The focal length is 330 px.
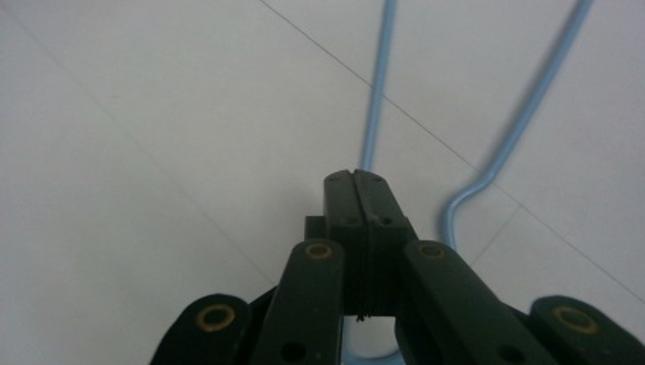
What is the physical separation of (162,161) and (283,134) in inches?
2.20

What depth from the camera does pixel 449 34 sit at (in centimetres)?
15.4

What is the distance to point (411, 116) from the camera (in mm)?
146

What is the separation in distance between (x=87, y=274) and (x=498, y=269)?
0.553 ft

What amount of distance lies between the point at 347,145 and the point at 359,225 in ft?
0.242

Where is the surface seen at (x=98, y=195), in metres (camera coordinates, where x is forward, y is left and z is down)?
(0.146, 0.099, 0.006)

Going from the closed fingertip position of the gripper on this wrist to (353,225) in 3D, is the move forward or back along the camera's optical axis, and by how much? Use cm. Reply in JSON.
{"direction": "back", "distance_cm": 3.7}

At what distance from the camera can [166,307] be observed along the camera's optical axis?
13.4 cm

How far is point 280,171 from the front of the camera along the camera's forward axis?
0.144m

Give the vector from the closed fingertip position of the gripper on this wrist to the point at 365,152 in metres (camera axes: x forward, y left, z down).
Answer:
(0.030, -0.010, -0.019)

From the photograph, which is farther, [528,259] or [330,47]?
[330,47]

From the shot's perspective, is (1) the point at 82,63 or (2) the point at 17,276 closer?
(2) the point at 17,276

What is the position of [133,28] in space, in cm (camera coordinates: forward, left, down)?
(16.4, 9.4, -7.7)

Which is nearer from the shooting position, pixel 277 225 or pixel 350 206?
pixel 350 206

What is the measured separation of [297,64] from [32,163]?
13.0cm

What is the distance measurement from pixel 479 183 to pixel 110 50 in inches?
7.22

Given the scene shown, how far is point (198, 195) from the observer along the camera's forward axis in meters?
0.144

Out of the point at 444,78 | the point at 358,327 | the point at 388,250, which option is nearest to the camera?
the point at 388,250

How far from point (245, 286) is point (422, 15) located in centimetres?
14.7

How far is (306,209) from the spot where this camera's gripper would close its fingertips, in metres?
0.032

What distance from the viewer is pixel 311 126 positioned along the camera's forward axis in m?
0.148

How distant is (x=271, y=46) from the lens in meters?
0.158

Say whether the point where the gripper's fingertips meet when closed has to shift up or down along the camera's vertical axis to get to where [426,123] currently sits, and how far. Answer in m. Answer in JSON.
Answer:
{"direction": "up", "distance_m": 0.032}

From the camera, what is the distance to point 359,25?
15.7cm

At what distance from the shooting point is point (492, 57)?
150 mm

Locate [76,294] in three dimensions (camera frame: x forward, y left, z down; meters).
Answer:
(0.137, 0.102, 0.047)

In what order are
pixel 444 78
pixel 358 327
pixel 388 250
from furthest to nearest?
pixel 444 78 → pixel 358 327 → pixel 388 250
